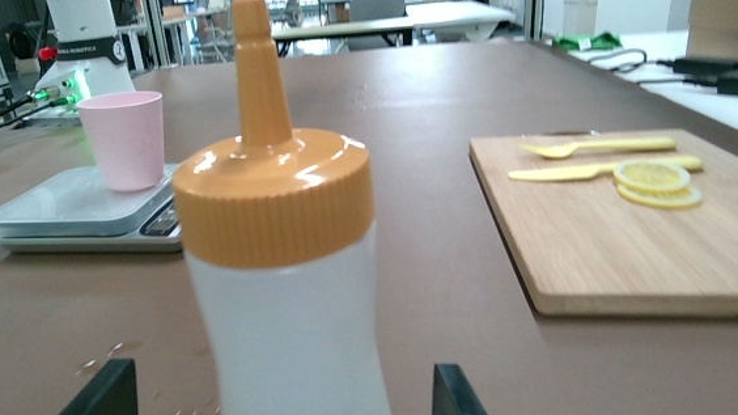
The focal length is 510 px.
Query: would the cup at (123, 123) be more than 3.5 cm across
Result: Yes.
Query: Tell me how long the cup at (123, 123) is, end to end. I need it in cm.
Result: Around 9.7 cm.
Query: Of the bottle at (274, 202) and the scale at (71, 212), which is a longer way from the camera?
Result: The scale.
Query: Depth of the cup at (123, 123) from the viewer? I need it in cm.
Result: Around 44.4 cm.
